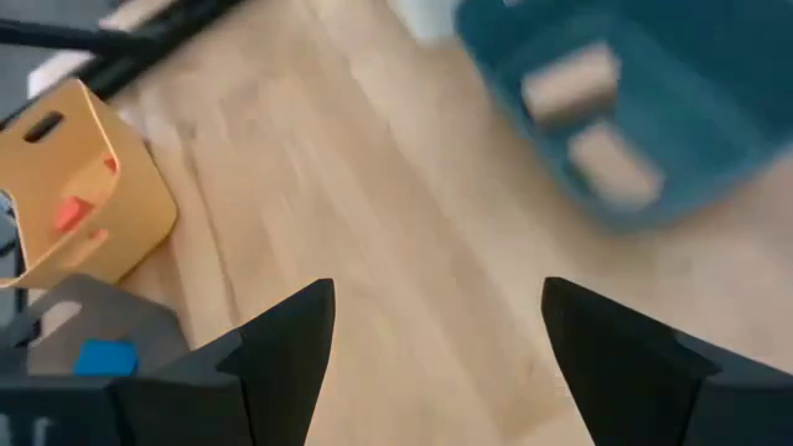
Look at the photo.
camera to the teal bin @ (700, 113) distance pls
Give it in centimetres. -> 26.9
Robot, how far forward along the approach axis is the orange block @ (76, 208) from your fingertips? Give it in centimetres. -> 28.1
In the end effector frame, what up/down move lines me up with the teal bin @ (700, 113)? Give it in centimetres. -> 3.1 up
Relative to the hand, does the orange block @ (76, 208) fall on the left or right? -> left
How far do the fingertips need to slide left or right to match up with the teal bin @ (700, 113)? Give it in centimetres. -> 19.5 to the right
